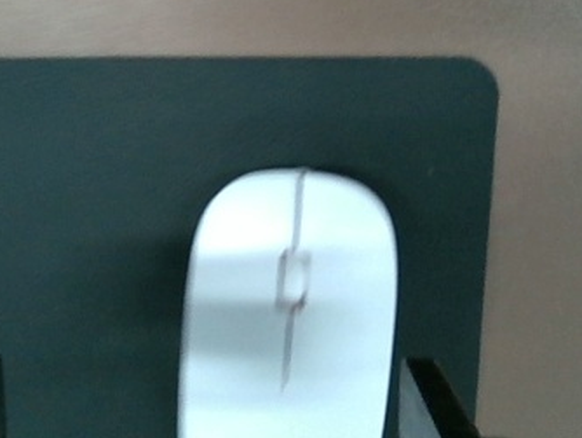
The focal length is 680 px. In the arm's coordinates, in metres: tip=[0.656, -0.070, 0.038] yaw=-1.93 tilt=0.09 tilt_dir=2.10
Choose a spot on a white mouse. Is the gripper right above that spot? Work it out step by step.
White mouse: pixel (290, 341)
Spot straight below the gripper: (212, 347)
Gap right in the image ≈ 0.021 m
Gap up in the image ≈ 0.003 m
Image right, in the arm's axes = (cos(yaw), sin(yaw)) = (cos(-1.93), sin(-1.93)) = (-0.352, -0.936)
Image up, in the arm's axes = (-sin(yaw), cos(yaw)) = (0.936, -0.352)
Move = gap right × image right + gap up × image up = 0.021 × (-0.352, -0.936) + 0.003 × (0.936, -0.352) = (-0.005, -0.021) m
Target = tip + move = (0.656, -0.070) + (-0.005, -0.021) = (0.651, -0.091) m
Distance to move = √((-0.005)² + (-0.021)²) = 0.022 m
Lined up (within 0.02 m)? 0.022 ≥ 0.02, so no
